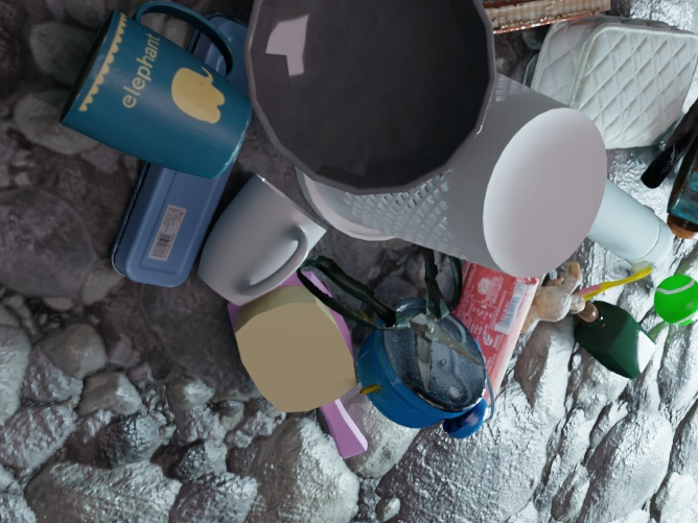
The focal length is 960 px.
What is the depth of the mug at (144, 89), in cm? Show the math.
Opposite edges: (90, 51), (250, 123)
Real size across the view ≈ 11.7 cm
Apparent size = sqrt((250 - 90)^2 + (123 - 51)^2) = 175 px
Distance from the camera = focal length * real size / apparent size = 960 * 11.7 / 175 = 64.2 cm
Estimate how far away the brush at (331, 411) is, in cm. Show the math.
Opposite edges: (227, 301), (357, 455)
Real size across the view ≈ 17.9 cm
Apparent size = sqrt((357 - 227)^2 + (455 - 301)^2) = 202 px
Distance from the camera = focal length * real size / apparent size = 960 * 17.9 / 202 = 85.1 cm
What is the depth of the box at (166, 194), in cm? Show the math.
Opposite edges: (240, 22), (141, 284)
Real size across the view ≈ 21.1 cm
Apparent size = sqrt((240 - 141)^2 + (284 - 22)^2) = 280 px
Distance from the camera = focal length * real size / apparent size = 960 * 21.1 / 280 = 72.3 cm
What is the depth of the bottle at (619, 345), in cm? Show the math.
Opposite edges: (578, 320), (640, 375)
Real size across the view ≈ 10.0 cm
Apparent size = sqrt((640 - 578)^2 + (375 - 320)^2) = 83 px
Distance from the camera = focal length * real size / apparent size = 960 * 10.0 / 83 = 115.7 cm
